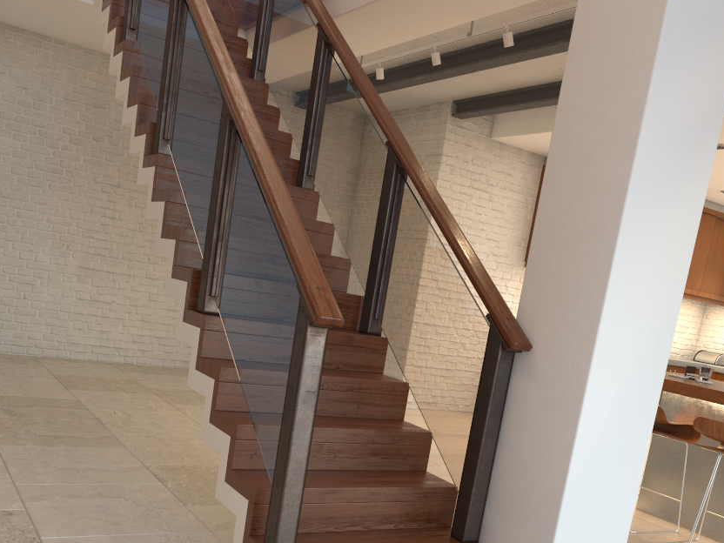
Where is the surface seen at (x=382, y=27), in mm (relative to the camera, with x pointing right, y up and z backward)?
(139, 1593, -5442)

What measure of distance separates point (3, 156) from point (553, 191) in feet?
18.5

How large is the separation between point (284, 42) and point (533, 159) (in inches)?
146

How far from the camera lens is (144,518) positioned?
10.6ft

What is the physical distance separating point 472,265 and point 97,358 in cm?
533

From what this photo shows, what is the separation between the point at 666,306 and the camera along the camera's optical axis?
2988 mm

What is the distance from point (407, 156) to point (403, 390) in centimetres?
116

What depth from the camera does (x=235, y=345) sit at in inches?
127

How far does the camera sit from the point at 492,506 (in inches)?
122

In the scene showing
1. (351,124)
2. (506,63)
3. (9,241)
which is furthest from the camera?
(9,241)

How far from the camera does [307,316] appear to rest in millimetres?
2634

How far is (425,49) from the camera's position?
572cm

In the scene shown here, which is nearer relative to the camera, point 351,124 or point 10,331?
point 351,124

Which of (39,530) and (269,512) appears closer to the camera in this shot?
(269,512)

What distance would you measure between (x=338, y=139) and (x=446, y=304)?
1510mm

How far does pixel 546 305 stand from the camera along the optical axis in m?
3.05

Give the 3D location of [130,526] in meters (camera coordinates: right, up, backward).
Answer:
(-0.99, -1.08, -3.12)

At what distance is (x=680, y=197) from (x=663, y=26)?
0.60 m

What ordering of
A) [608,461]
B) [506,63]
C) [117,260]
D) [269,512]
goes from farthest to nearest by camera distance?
[117,260] > [506,63] > [608,461] > [269,512]

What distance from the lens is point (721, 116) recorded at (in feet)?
9.98

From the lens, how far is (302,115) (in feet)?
16.5

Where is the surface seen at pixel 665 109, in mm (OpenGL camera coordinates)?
(1093, 573, -2871)

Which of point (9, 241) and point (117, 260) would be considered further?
point (117, 260)
